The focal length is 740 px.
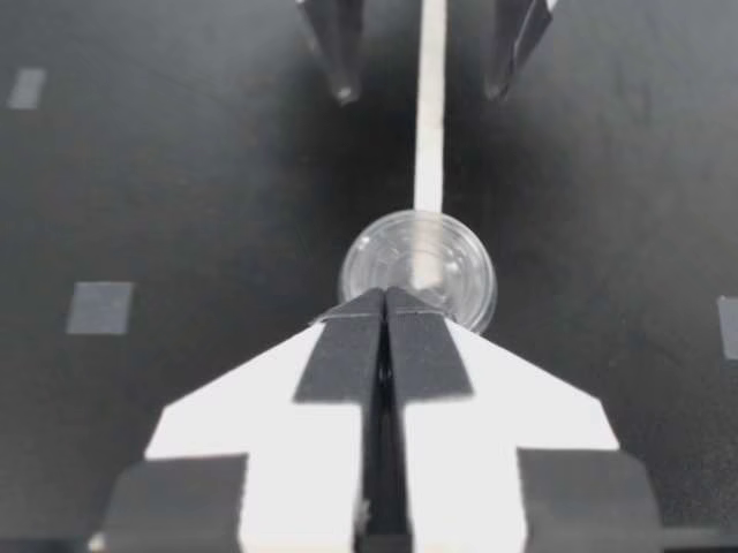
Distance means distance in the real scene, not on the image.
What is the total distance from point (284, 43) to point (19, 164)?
106mm

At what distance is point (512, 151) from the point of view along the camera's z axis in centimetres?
26.0

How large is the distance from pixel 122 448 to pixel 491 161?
0.153m

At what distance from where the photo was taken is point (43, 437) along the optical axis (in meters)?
0.223

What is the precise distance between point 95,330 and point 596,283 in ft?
0.535

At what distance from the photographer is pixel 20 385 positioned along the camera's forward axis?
0.229 meters

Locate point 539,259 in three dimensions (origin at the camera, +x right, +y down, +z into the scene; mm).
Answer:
(49, -4, 244)

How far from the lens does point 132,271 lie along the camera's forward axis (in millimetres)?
244

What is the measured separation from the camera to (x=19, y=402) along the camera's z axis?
0.227 m

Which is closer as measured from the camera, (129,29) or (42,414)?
(42,414)

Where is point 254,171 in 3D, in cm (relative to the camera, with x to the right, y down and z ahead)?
(-4.8, -3.6, 25.9)

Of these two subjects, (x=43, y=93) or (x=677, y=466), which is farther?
(x=43, y=93)

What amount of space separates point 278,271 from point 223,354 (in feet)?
0.107

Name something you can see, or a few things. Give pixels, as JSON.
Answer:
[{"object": "cup", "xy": [418, 263]}]

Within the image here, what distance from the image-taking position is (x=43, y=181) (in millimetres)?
258

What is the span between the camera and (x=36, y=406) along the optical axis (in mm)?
227

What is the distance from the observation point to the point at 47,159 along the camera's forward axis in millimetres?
262
